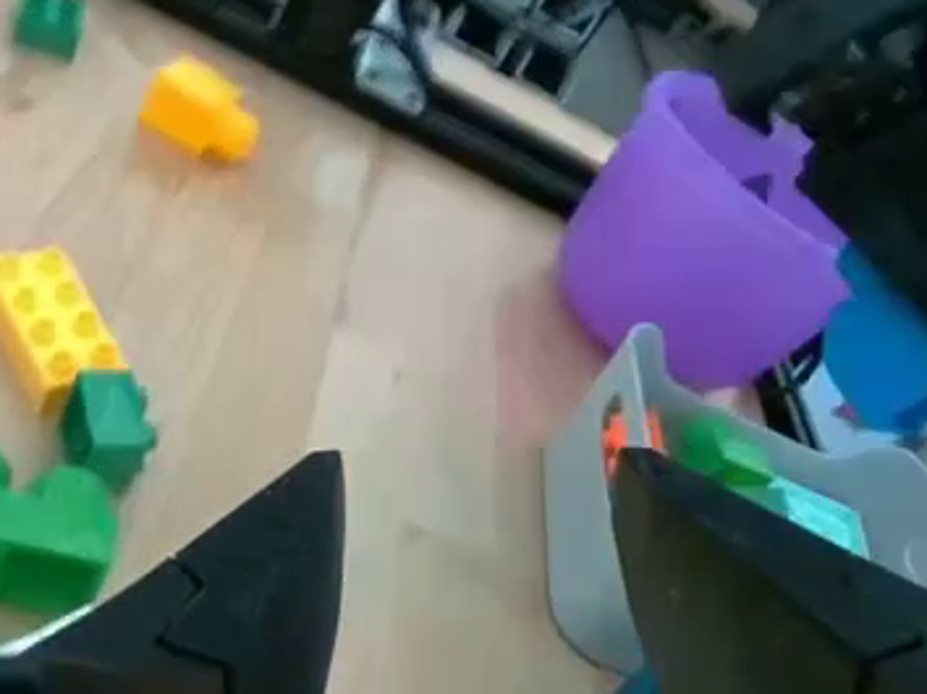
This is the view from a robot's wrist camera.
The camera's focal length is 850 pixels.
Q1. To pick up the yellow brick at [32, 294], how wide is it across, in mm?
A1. Close to 36 millimeters.

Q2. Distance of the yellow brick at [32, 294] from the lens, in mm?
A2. 315 millimeters, roughly.

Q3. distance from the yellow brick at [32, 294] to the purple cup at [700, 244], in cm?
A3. My estimate is 32.2 centimeters.

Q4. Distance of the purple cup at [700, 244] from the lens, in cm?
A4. I'd estimate 44.1 centimeters.

